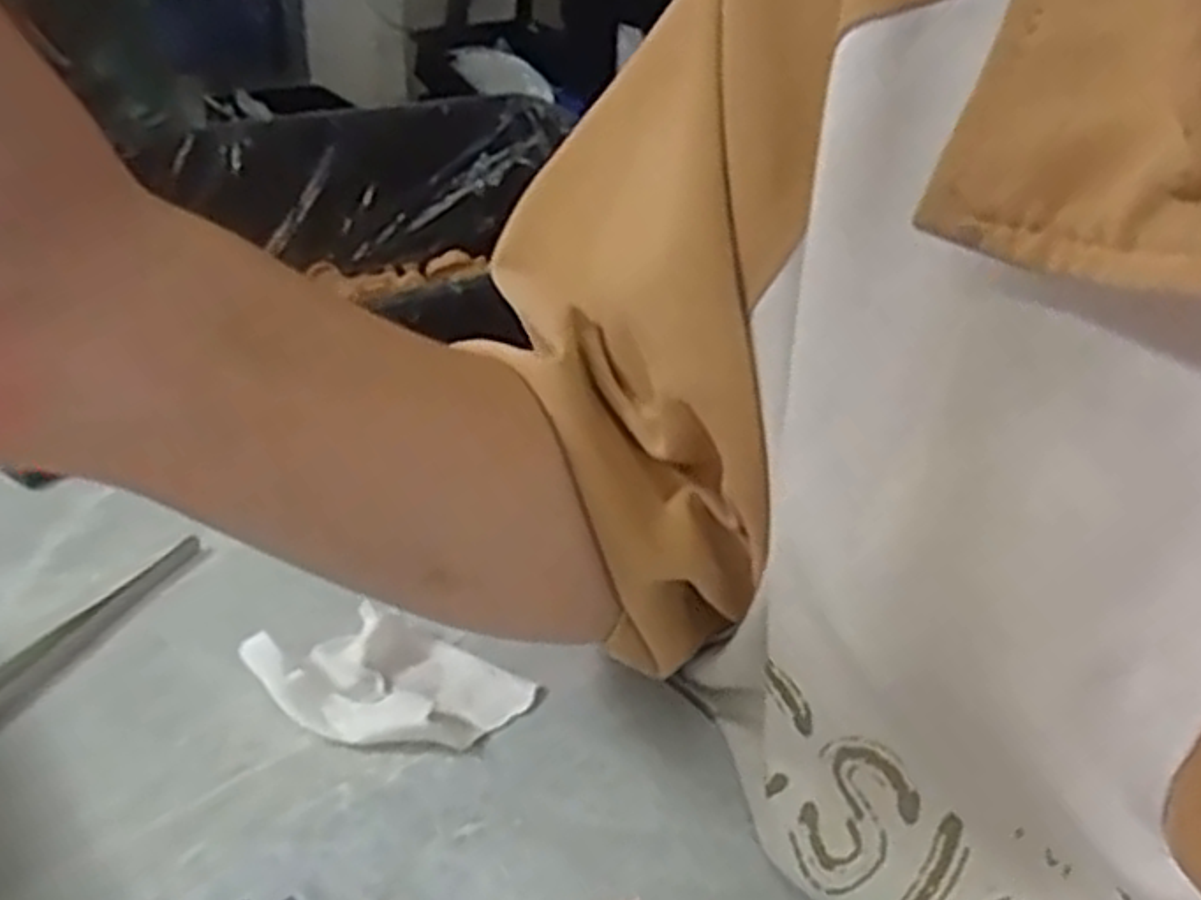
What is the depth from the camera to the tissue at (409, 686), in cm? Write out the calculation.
Edges: (240, 647), (542, 696)
True span across the line of sight ≈ 9.4 cm
Span in the image = √((542 − 240)² + (696 − 647)²) = 306 px
Focal length ≈ 1130 px
Depth = focal length × true span / span in the image = 1130 × 9.4 / 306 = 34.7 cm
